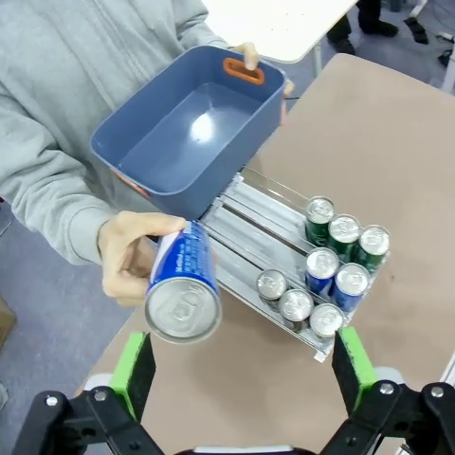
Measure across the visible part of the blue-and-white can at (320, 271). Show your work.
Physical size ≈ 4.7 cm
Opposite edges: (305, 266), (334, 276)
Size in pixels = √((334 − 305)² + (276 − 266)²) = 31 px
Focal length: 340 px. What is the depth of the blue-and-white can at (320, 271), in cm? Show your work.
Distance from the camera = focal length × physical size ÷ size in pixels = 340 × 4.7 ÷ 31 = 51.5 cm
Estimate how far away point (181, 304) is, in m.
0.216
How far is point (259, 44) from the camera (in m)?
0.996
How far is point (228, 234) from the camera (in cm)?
72.3
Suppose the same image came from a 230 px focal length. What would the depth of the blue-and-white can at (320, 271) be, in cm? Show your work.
Distance from the camera = focal length × physical size ÷ size in pixels = 230 × 4.7 ÷ 31 = 34.9 cm
